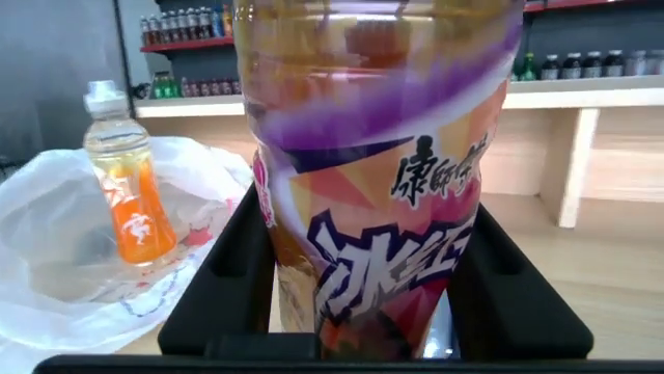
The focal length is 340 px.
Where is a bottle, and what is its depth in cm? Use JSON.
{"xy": [116, 141], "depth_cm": 38.8}
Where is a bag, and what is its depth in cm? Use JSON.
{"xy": [84, 301], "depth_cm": 38.9}
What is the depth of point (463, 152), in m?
0.069
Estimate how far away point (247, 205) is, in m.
0.103
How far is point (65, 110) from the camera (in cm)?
62.6
